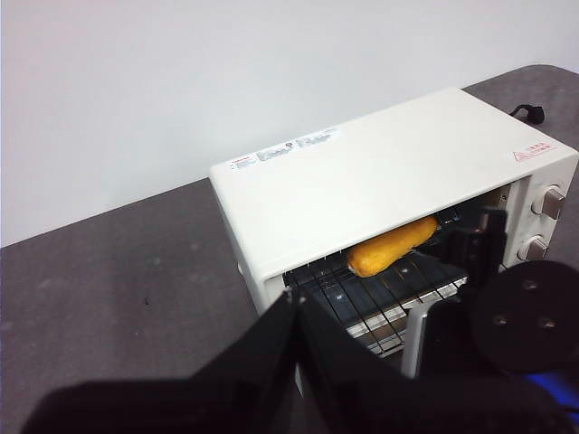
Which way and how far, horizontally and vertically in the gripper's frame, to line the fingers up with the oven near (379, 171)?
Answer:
The in-plane displacement from the gripper axis to the oven near (379, 171) amounts to 3.5 inches to the right and 1.5 inches down.
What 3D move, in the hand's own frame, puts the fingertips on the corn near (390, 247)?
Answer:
Move 3.7 inches to the right, 4.0 inches down and 10.7 inches forward.
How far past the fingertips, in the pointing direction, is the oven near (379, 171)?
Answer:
The oven near (379, 171) is 12.9 inches ahead.
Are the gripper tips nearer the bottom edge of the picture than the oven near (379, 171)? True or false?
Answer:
True.
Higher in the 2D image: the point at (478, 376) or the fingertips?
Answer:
In the 2D image, the fingertips appear higher than the point at (478, 376).
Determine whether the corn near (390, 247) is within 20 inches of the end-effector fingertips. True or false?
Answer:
true
